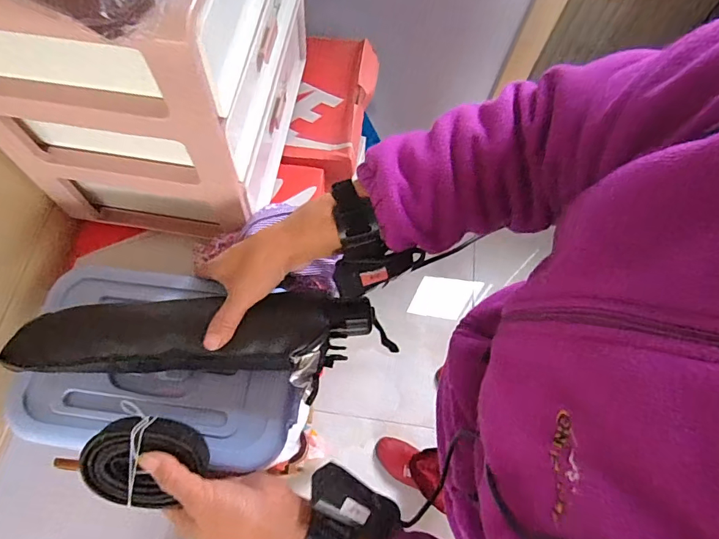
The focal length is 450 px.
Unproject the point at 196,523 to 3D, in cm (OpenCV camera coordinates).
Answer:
(-12.9, 20.0, 34.8)

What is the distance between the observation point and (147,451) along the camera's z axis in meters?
0.367

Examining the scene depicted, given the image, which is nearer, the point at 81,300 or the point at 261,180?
the point at 81,300

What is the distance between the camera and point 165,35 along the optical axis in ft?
0.926

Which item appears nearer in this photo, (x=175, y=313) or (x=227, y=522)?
(x=227, y=522)

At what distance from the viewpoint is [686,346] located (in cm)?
20.3

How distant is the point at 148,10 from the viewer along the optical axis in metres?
0.270

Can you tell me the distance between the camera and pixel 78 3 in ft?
0.827

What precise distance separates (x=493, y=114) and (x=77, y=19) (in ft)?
0.962

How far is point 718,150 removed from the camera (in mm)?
217

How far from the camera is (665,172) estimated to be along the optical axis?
0.776 ft

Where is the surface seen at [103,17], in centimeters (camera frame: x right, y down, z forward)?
(-15.2, -15.0, 25.9)

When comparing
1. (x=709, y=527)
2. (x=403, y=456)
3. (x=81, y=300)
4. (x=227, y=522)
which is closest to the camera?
(x=709, y=527)

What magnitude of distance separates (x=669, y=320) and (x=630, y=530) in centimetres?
9.1

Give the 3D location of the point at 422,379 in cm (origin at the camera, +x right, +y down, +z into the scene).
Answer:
(19.6, 34.6, 144.4)

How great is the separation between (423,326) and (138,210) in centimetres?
109.1

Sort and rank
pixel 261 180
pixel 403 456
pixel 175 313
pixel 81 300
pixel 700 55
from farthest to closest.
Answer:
pixel 403 456
pixel 261 180
pixel 81 300
pixel 175 313
pixel 700 55

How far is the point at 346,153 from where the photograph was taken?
63.3 centimetres

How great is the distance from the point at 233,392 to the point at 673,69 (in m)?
0.429

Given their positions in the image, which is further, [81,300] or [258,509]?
[81,300]

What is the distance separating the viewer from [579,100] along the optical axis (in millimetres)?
327

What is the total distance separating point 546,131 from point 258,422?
358 millimetres

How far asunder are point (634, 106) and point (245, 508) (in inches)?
15.63
